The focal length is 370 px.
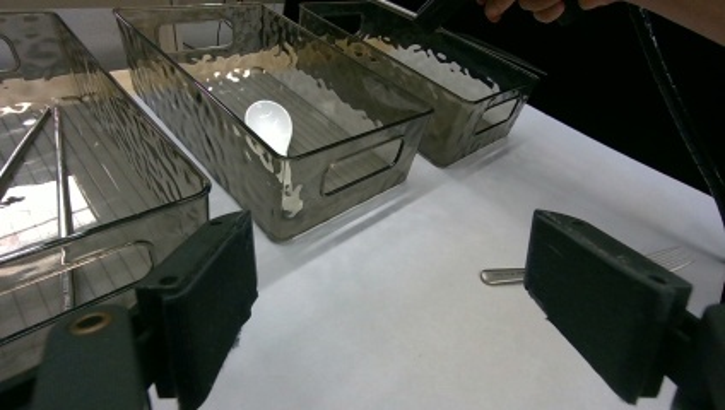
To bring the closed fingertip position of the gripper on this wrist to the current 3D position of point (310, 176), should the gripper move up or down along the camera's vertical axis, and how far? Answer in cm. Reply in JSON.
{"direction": "up", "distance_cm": 2.6}

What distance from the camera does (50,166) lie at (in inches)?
10.72

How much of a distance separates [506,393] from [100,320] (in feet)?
0.739

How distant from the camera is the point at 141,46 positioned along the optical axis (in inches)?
12.15

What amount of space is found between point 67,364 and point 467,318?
23.8cm

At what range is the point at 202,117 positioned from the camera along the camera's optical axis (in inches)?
10.68

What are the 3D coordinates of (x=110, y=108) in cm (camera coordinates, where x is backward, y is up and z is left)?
(-27.2, 7.2, 18.6)

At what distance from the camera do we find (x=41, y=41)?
0.984 feet

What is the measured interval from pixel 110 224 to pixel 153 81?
214 millimetres

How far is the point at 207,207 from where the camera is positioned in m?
0.191

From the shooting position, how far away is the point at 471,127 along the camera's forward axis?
36.4 cm

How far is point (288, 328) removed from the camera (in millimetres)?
220

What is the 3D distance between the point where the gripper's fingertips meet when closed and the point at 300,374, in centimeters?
13.1

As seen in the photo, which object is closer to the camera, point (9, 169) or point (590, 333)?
point (590, 333)

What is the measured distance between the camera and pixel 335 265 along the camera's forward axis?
0.263 metres

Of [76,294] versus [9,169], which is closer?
[76,294]

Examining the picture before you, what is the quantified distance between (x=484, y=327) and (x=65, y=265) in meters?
0.236

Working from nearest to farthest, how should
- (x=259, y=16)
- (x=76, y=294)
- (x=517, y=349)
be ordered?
(x=76, y=294) < (x=517, y=349) < (x=259, y=16)

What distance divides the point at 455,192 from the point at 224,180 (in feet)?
0.687

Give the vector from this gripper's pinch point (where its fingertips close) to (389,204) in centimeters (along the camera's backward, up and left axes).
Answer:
(-21.1, 0.9, -1.4)

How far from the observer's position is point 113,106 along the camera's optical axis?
26.3cm

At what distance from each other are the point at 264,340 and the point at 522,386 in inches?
6.21

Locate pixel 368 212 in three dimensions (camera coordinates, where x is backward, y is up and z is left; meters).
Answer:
(-0.310, -0.006, -0.005)

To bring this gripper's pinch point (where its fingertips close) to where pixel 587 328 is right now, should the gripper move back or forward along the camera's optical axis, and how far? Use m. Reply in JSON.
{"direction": "back", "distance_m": 0.034}

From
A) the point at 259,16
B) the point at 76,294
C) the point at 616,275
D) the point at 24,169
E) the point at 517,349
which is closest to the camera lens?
the point at 616,275

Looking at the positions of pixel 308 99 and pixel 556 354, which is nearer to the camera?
pixel 556 354

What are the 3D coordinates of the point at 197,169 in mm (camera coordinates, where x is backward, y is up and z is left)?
(-194, 19, 87)
